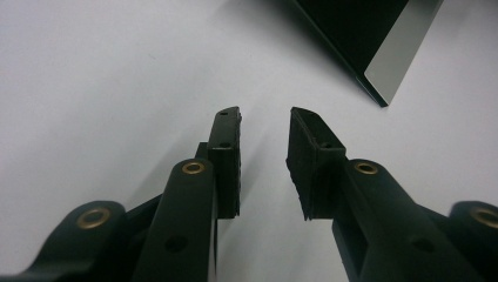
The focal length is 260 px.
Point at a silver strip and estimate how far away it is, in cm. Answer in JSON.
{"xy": [387, 71], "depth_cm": 18.3}
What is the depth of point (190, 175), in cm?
7.4
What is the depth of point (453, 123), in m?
0.180
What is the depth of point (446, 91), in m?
0.192
